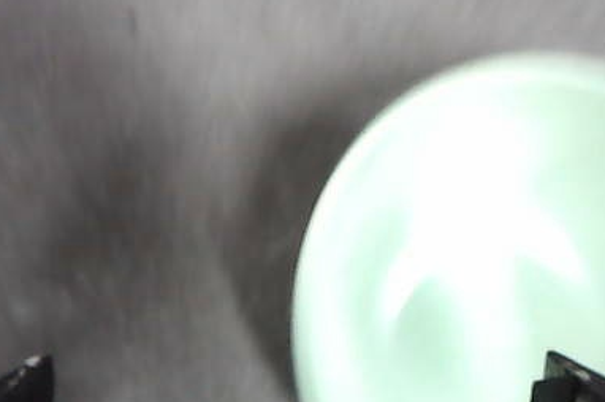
Is the gripper's aim off the green bowl located at column 540, row 329 by no more than 42 millimeters?
[A] No
[B] Yes
-> A
How much reach is still needed along the approach axis to get level with the green bowl located at column 540, row 329?
[A] 96 millimeters
[B] 47 millimeters
[C] 196 millimeters
-> A
